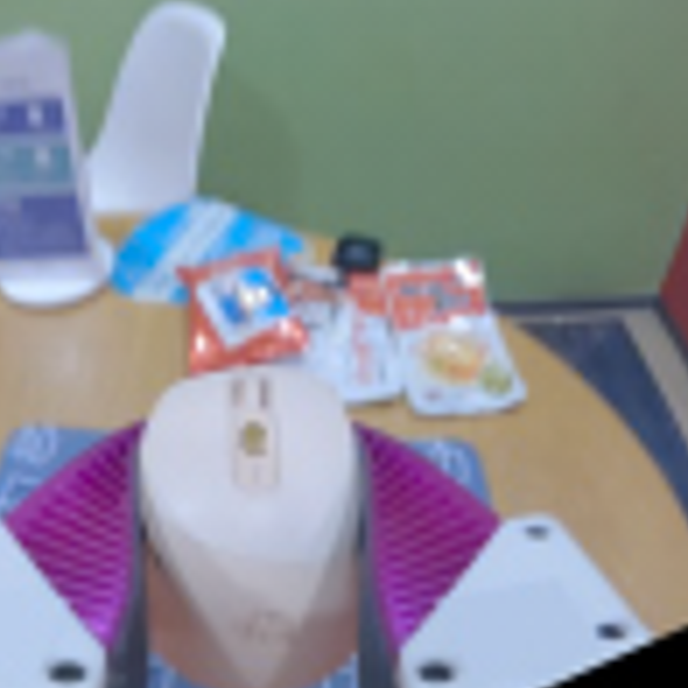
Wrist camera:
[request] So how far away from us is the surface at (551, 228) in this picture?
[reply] 146 cm
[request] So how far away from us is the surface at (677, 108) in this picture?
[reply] 126 cm
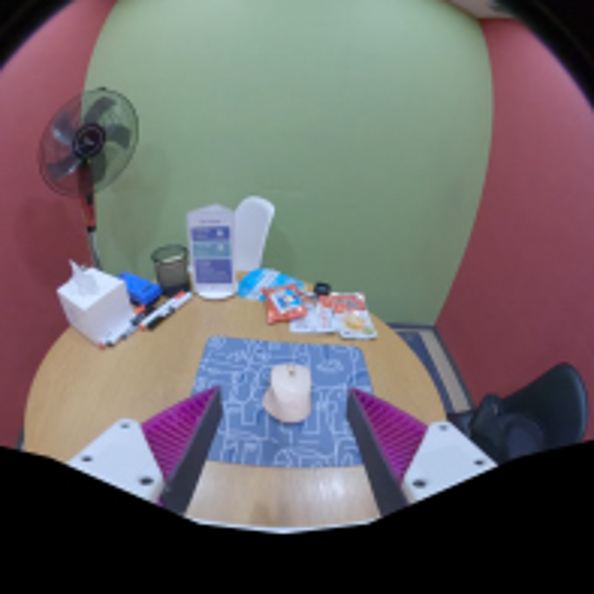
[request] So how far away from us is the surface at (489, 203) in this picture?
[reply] 116 cm
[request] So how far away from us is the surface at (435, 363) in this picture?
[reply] 151 cm
